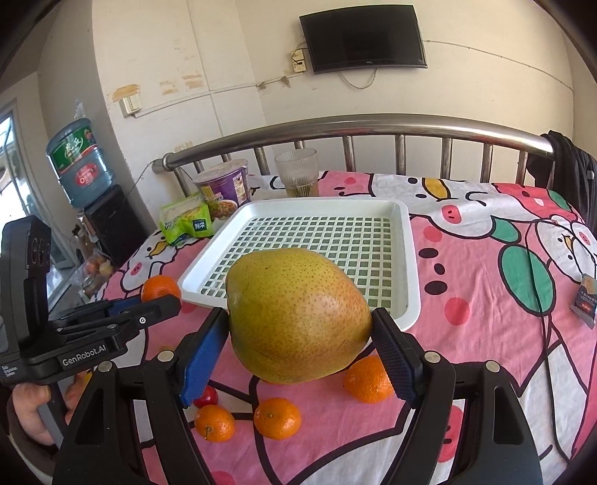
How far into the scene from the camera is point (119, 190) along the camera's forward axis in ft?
2.572

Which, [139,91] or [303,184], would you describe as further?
[139,91]

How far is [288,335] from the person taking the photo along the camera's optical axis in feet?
0.265

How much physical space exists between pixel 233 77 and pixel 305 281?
1.665m

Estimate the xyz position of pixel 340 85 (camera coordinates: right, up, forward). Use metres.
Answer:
(0.302, 1.118, 1.258)

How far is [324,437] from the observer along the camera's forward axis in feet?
0.503

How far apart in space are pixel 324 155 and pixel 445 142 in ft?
4.150

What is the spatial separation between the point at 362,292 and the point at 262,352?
20.1 centimetres

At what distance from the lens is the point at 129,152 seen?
715mm

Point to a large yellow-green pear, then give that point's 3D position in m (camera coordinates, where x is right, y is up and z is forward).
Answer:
(298, 317), at (0.001, -0.025, 0.082)

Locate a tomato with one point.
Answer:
(207, 397)

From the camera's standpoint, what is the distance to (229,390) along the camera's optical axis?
20.4cm

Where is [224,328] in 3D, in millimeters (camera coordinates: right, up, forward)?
(-33, -36, 98)

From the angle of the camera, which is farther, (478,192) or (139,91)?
(139,91)

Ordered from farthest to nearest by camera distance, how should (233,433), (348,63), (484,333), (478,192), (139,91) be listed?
1. (348,63)
2. (139,91)
3. (478,192)
4. (484,333)
5. (233,433)

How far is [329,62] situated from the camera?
3.651 feet

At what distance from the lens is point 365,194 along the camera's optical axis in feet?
1.547

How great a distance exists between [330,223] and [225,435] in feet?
1.130

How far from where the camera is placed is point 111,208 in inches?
29.93
